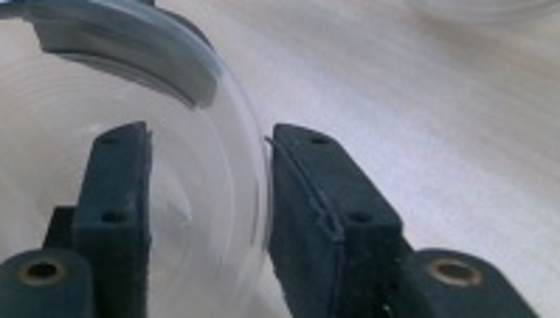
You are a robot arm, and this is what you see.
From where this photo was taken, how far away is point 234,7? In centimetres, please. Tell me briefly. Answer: From the lens, point 234,7 is about 23.6 centimetres away.
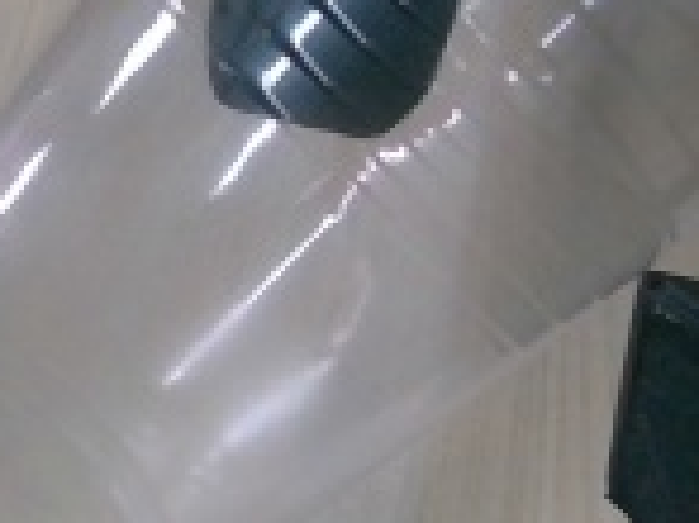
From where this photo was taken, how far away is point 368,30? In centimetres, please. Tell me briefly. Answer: From the lens, point 368,30 is about 11.5 centimetres away.
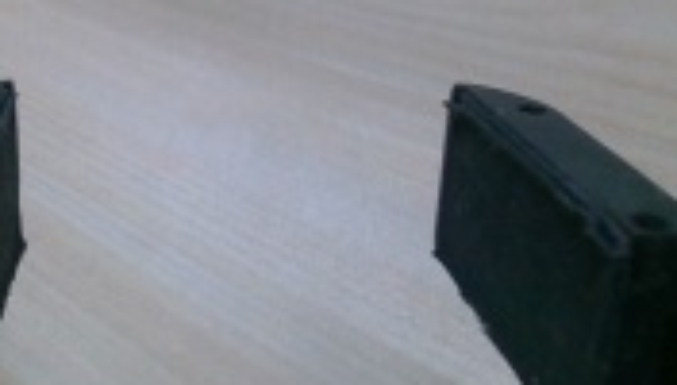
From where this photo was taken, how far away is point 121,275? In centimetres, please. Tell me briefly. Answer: From the lens, point 121,275 is about 17.4 centimetres away.
